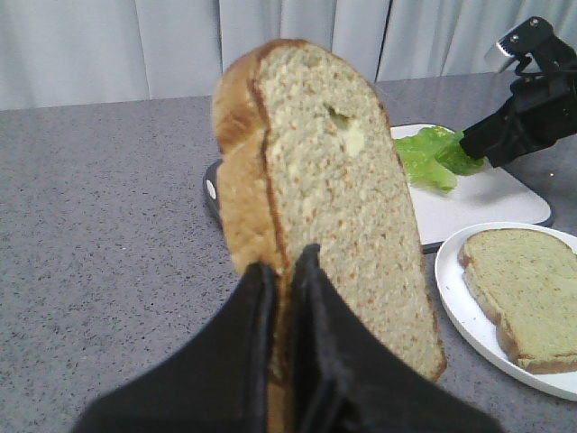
**between the spot at pixel x=59, y=55 and the spot at pixel x=554, y=300 which is further from camera**
the spot at pixel x=59, y=55

**Depth reading at the spot at pixel x=411, y=56, in mm? A rough figure will do. Say it as you would aloud.**
eight hundred six millimetres

**how far away is the spot at pixel x=75, y=61 from the camera in this shot
Use mm. A rough figure will do. Say it as you would aloud.**
six hundred thirty-eight millimetres

**Depth reading at the spot at pixel x=143, y=171, in mm? A rough figure will do. Say it as you would aloud.**
five hundred twenty-three millimetres

**From this vantage point, how far off is the spot at pixel x=23, y=25, in mm? A rough figure will do. Say it as you would aloud.**
five hundred ninety-five millimetres

**the depth at the spot at pixel x=4, y=138, in mm? A rough figure will do. Say it as you would aloud.**
five hundred seventy-five millimetres

